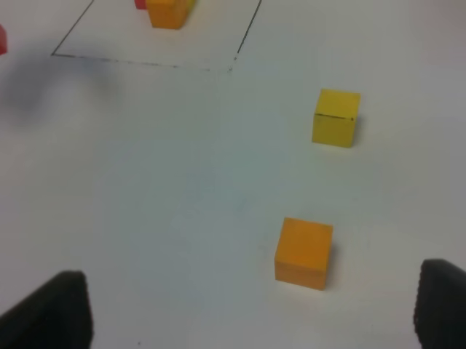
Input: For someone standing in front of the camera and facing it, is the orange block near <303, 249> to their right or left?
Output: Left
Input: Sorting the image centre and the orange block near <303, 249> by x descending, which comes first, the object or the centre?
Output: The object
